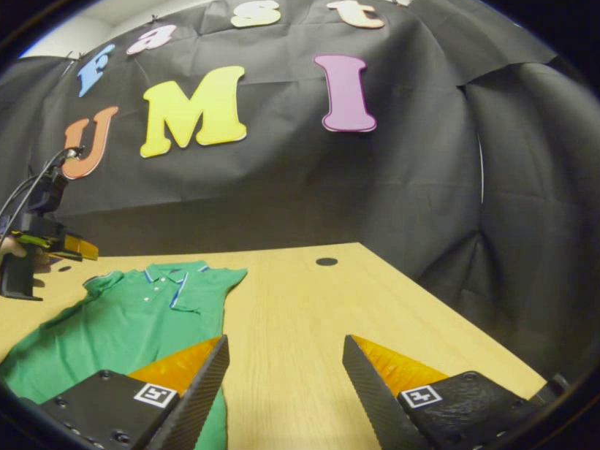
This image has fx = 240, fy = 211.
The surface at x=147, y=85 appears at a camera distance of 0.548 meters.
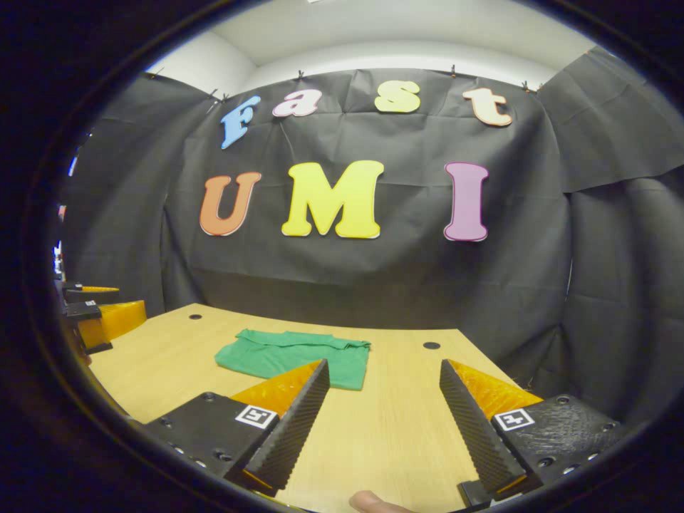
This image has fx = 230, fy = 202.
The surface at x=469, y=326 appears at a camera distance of 0.675 meters.
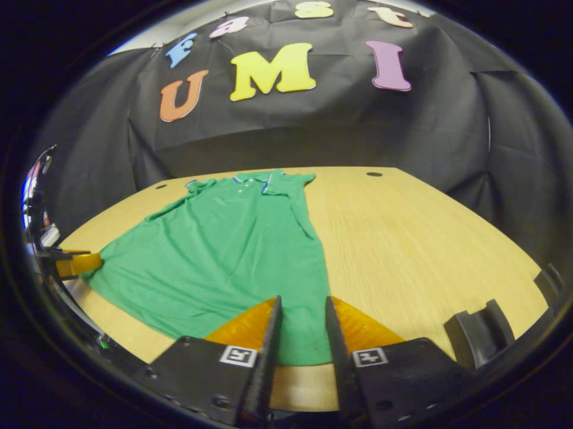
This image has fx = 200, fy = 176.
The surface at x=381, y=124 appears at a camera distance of 0.564 meters.
